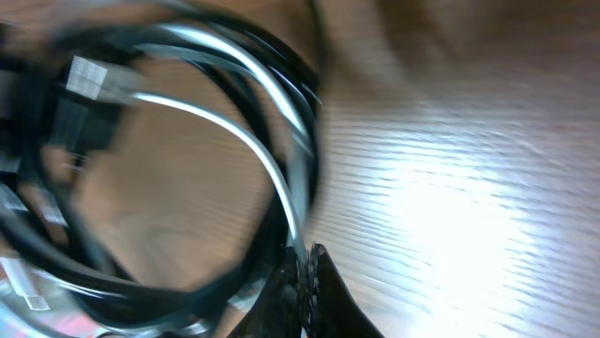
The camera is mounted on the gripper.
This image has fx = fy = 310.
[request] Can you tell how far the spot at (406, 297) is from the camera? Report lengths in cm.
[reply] 17.7 cm.
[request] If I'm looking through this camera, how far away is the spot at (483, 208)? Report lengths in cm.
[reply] 13.3 cm.
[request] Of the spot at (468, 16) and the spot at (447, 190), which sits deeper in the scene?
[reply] The spot at (447, 190).
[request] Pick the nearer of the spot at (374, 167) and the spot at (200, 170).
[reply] The spot at (374, 167).
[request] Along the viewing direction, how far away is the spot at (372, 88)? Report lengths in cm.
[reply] 14.1 cm.
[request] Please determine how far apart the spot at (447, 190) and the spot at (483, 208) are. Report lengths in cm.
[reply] 1.6 cm.
